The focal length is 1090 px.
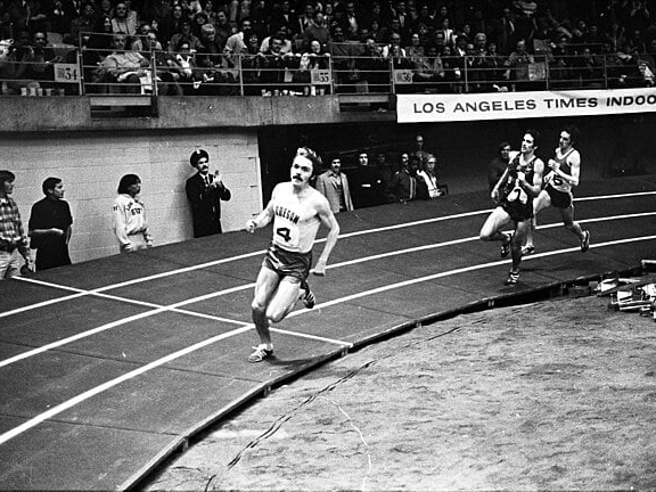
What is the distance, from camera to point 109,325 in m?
12.7

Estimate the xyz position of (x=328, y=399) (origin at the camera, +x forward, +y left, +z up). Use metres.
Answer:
(10.59, -0.01, -1.49)

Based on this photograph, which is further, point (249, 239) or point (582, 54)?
point (582, 54)

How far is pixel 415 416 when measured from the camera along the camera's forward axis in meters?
9.85

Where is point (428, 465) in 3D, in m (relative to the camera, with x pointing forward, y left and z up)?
(8.53, -0.79, -1.72)

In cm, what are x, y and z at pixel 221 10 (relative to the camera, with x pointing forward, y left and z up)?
(1970, 193, 426)

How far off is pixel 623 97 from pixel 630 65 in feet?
3.18

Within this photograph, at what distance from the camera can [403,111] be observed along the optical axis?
20520 mm

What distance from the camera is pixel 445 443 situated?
9042 mm

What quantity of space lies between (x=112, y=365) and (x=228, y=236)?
622cm

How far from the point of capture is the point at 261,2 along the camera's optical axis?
19996 millimetres

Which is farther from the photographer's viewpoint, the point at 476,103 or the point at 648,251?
the point at 476,103

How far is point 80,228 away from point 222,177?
302 cm

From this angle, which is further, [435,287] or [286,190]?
[435,287]

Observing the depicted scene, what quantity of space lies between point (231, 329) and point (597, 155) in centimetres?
1514

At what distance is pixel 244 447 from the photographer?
9.24 meters

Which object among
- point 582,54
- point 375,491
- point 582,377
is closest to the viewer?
point 375,491

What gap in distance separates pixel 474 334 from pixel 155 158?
278 inches

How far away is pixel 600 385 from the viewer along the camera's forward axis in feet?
34.9

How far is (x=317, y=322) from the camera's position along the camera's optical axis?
1346cm

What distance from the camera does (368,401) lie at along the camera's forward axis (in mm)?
10408

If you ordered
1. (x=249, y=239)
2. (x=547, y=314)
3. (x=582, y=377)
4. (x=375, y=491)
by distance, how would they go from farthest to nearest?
(x=249, y=239), (x=547, y=314), (x=582, y=377), (x=375, y=491)

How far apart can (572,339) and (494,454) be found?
14.1 ft
